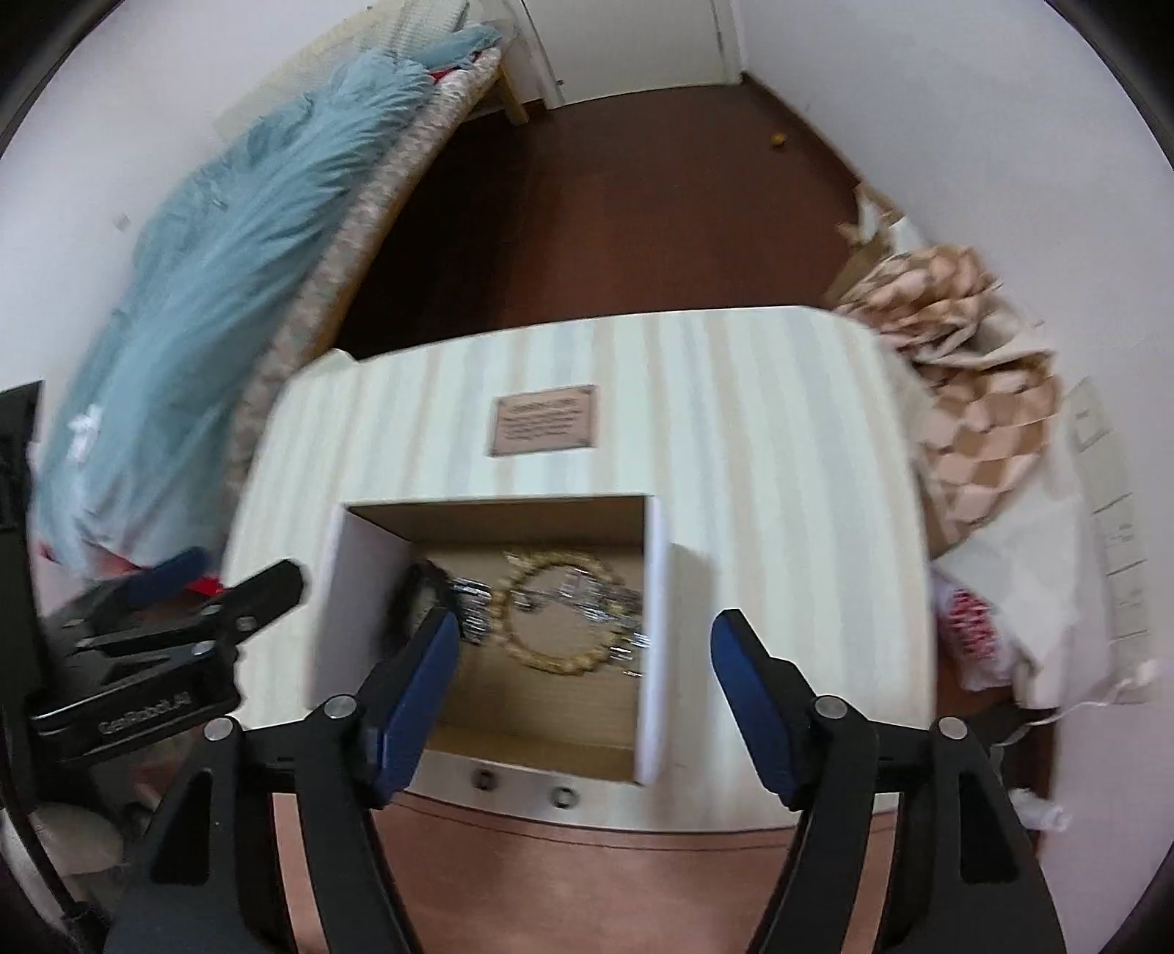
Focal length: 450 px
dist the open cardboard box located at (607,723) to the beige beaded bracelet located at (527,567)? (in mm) roughly 100 millimetres
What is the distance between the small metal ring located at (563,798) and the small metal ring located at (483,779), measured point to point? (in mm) roughly 50 millimetres
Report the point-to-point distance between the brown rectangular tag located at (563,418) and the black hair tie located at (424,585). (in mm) roughly 143 millimetres
